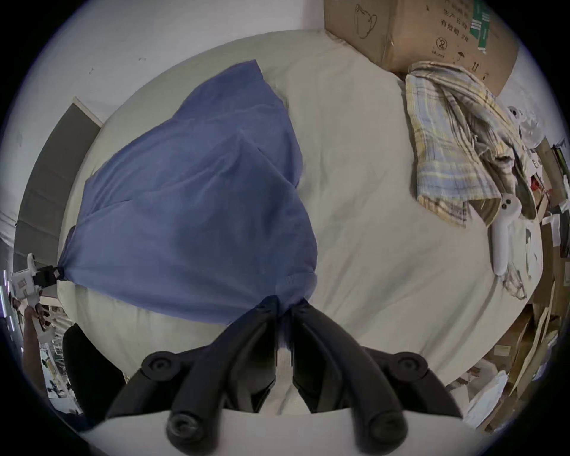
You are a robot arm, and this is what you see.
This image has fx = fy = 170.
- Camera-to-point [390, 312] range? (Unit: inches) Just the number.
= 4.9
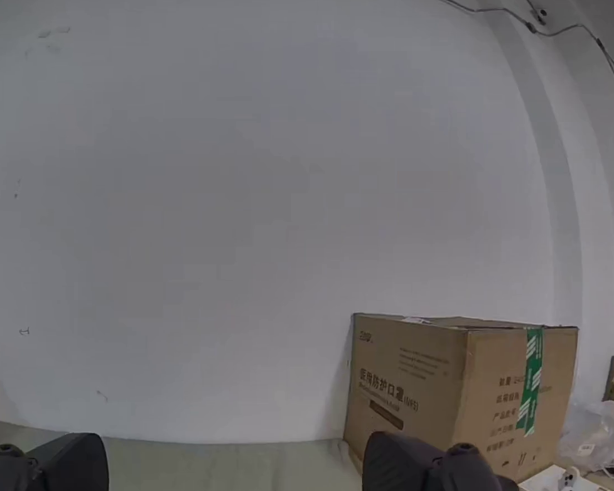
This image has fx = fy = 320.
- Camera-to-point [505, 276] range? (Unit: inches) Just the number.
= 54.9
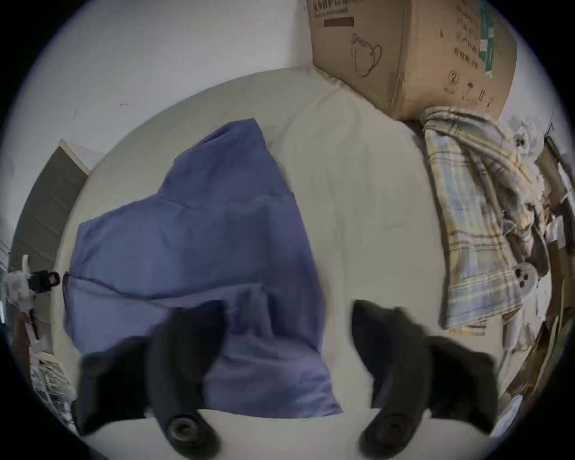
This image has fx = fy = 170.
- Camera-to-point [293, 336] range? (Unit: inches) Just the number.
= 5.8
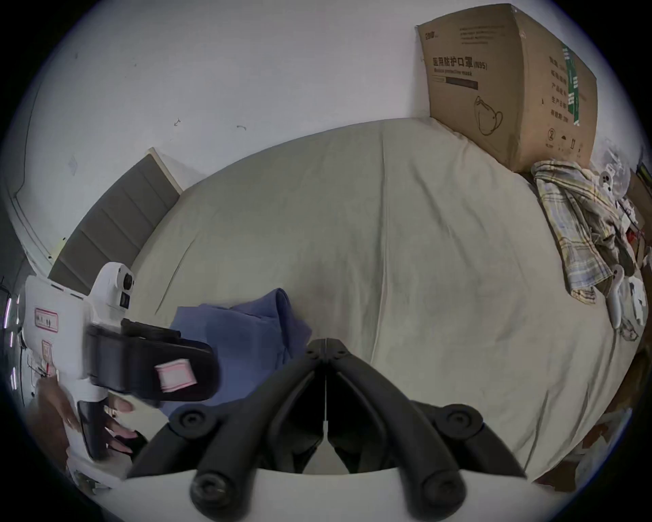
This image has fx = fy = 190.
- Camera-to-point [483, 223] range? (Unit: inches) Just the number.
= 9.9
